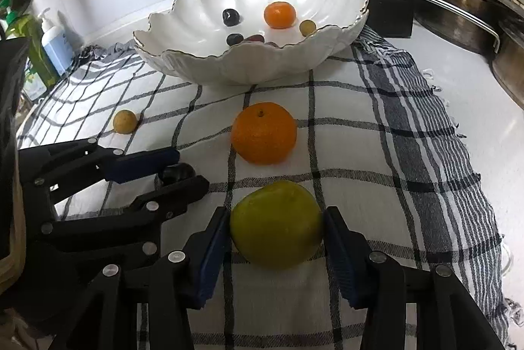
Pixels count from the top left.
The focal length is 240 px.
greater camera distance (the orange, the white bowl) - the white bowl
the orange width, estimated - 1.8 inches
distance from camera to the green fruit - 4.0 inches
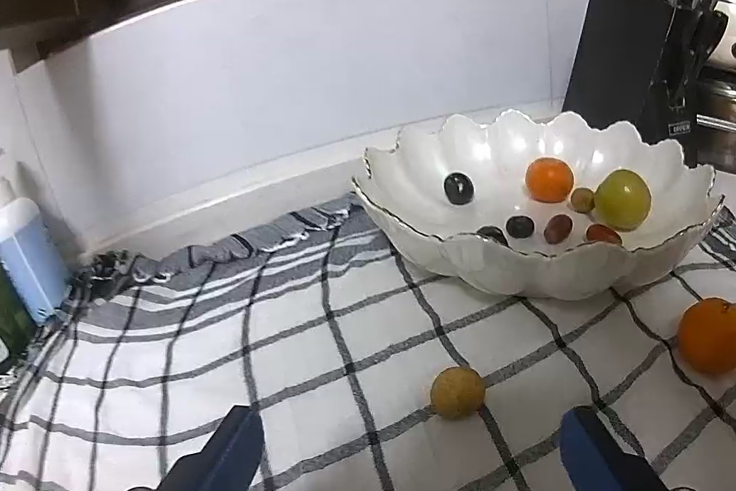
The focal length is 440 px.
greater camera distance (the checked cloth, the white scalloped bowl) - the white scalloped bowl
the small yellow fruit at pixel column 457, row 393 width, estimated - 1.1 inches
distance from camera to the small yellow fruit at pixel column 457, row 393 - 8.3 inches
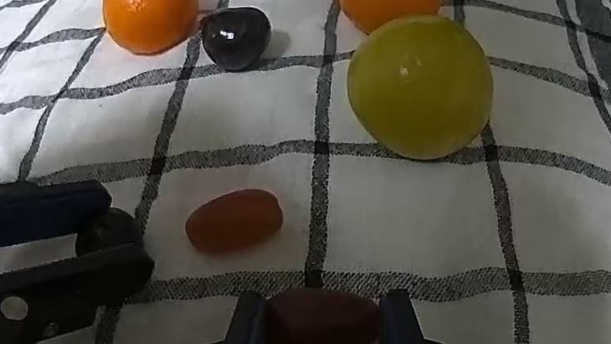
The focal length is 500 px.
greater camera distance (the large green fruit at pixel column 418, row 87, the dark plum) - the dark plum
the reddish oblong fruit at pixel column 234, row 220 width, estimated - 0.7 inches
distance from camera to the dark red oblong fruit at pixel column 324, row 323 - 4.7 inches
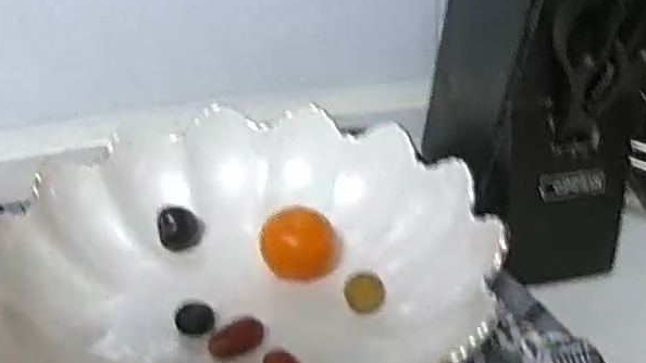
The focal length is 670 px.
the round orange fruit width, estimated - 1.8 inches
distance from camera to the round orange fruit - 15.2 inches
